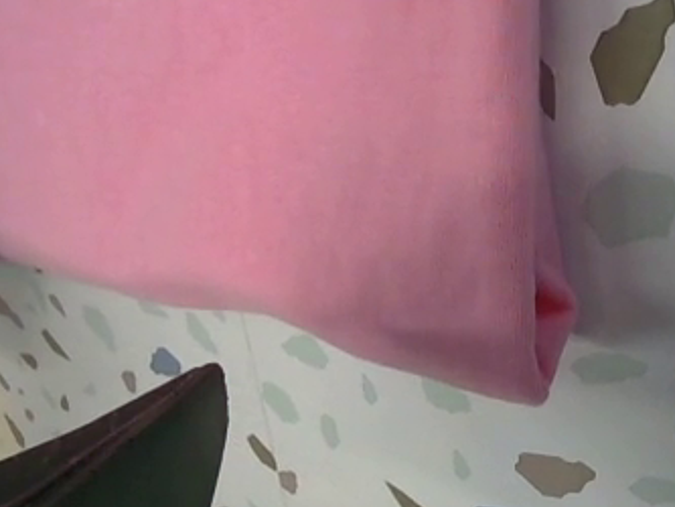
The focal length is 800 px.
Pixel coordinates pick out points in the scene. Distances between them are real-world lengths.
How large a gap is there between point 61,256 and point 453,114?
0.515 ft

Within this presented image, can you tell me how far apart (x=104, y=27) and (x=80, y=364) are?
6.18 inches

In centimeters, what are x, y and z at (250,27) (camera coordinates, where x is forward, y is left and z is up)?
(17.6, 1.8, 4.8)

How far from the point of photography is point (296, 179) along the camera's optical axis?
175mm

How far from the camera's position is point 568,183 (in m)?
0.147

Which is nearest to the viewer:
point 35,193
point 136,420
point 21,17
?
point 136,420

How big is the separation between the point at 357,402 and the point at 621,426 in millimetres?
79

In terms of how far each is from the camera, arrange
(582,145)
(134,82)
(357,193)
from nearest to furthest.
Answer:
1. (582,145)
2. (357,193)
3. (134,82)

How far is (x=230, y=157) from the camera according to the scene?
0.627ft

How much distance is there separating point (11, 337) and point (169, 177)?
191mm

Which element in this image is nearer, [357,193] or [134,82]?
[357,193]

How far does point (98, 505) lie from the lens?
10.1 centimetres

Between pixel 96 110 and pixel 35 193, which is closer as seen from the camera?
pixel 96 110

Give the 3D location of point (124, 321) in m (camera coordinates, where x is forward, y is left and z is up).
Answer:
(0.288, 0.072, -0.024)

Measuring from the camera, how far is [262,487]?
0.878ft

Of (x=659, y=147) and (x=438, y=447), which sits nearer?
(x=659, y=147)

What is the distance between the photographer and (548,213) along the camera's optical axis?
139mm

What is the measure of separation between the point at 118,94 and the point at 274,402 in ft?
0.317

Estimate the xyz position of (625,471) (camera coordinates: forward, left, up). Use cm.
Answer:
(16.1, -6.1, -4.6)

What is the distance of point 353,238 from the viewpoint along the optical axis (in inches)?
6.52

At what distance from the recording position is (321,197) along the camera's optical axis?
0.171m

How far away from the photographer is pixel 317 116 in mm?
167

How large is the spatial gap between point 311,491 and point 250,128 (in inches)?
4.72
